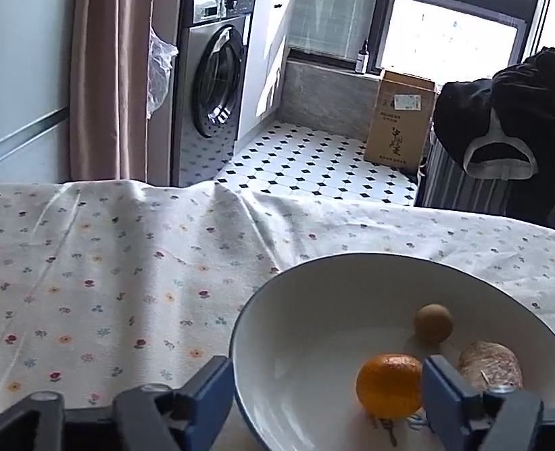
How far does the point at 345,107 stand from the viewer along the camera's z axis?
2.678m

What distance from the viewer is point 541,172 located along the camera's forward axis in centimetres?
106.3

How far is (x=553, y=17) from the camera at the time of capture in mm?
1957

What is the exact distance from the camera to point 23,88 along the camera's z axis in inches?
35.79

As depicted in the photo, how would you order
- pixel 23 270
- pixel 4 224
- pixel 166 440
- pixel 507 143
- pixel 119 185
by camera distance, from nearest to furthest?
pixel 166 440, pixel 23 270, pixel 4 224, pixel 119 185, pixel 507 143

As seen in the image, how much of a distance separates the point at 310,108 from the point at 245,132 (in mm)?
581

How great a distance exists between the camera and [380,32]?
8.421 ft

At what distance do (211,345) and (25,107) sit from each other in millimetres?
858

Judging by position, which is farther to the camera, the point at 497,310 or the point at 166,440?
the point at 497,310

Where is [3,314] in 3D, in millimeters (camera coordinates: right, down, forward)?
(-182, 56, 294)

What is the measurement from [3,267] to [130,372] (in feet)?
0.484

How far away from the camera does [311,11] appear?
2.682 metres

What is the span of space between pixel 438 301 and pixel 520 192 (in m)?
0.936

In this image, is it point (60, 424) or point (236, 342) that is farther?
point (236, 342)

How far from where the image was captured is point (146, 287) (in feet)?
1.064

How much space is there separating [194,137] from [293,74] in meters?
1.136

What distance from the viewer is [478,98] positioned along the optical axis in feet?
3.691

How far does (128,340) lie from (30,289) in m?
0.091

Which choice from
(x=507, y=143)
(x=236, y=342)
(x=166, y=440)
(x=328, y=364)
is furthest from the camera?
(x=507, y=143)

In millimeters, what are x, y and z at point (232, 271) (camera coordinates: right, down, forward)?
(-33, 33, 369)

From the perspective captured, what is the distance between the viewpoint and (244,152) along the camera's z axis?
7.828 feet

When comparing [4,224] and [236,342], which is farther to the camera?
[4,224]

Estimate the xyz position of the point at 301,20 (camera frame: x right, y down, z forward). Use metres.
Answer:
(0.119, -1.171, 2.709)
